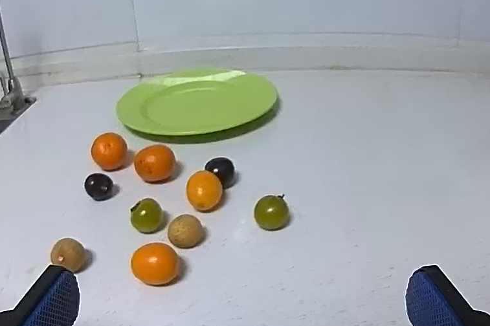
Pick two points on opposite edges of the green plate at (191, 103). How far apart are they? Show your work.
Actual size ≈ 21.4 cm
Edges: (116, 110), (277, 94)
Size in pixels = √((277 − 116)² + (110 − 94)²) = 162 px
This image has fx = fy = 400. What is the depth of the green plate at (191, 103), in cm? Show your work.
Depth = focal length × actual size / size in pixels = 400 × 21.4 / 162 = 52.8 cm
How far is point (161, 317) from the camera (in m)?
0.246
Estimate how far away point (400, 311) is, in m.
0.238
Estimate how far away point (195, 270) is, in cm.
28.5
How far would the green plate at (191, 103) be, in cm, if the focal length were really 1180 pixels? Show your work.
Depth = focal length × actual size / size in pixels = 1180 × 21.4 / 162 = 155.9 cm
